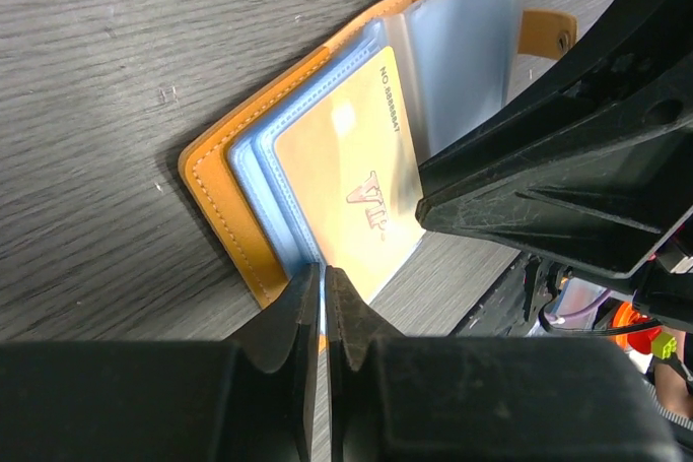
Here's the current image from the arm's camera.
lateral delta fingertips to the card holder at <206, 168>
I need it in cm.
It's 2.7 cm to the left.
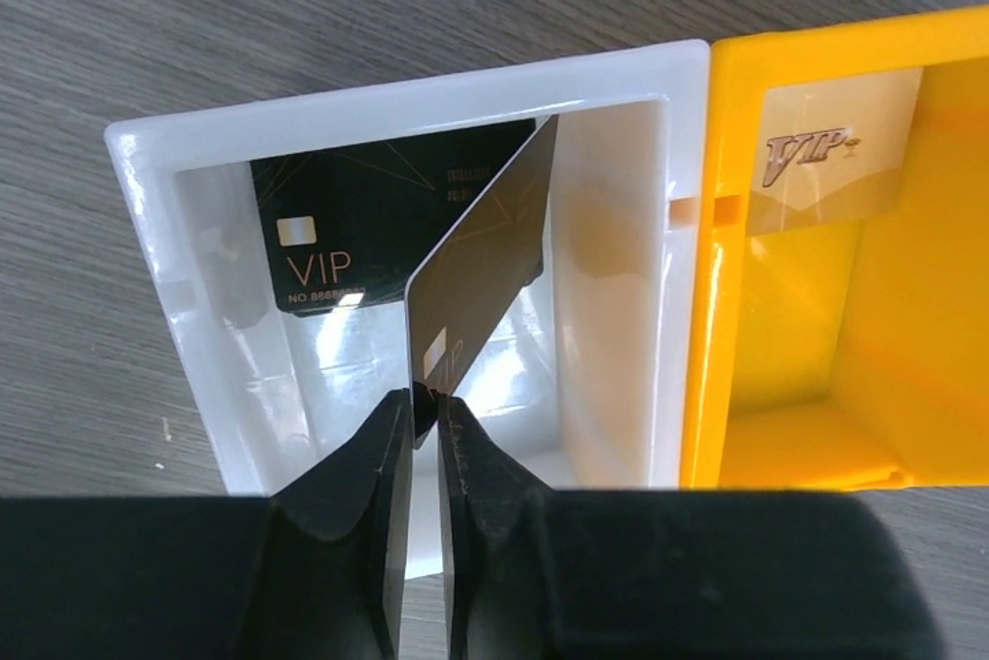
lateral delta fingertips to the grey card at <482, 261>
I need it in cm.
It's 1.6 cm to the right.
